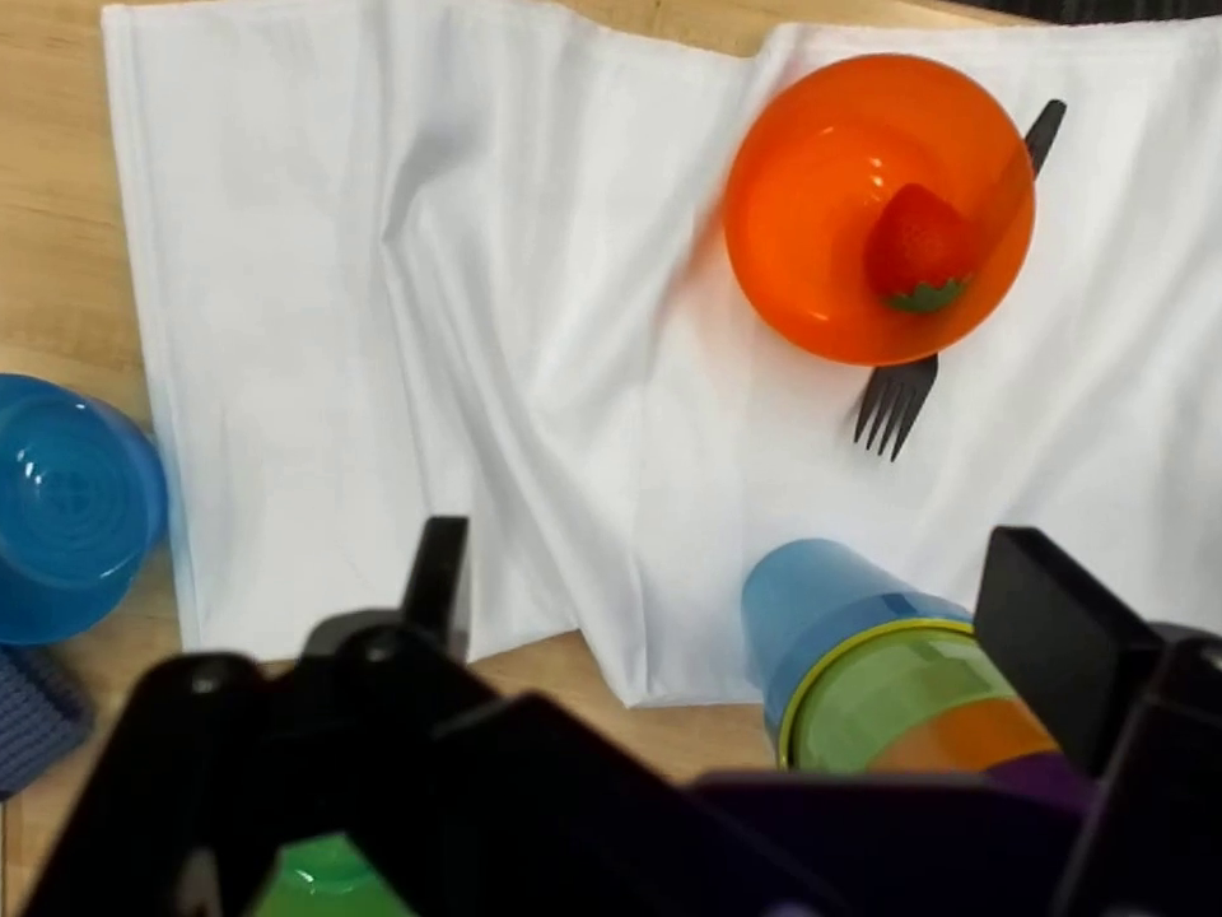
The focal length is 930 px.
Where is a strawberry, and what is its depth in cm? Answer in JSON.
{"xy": [918, 250], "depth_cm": 36.9}
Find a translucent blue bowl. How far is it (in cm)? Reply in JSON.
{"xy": [24, 494], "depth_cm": 44.6}
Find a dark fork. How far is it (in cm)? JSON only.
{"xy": [900, 383], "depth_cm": 41.2}
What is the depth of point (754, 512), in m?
0.426
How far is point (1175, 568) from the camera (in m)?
0.417
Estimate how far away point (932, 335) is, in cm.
37.8
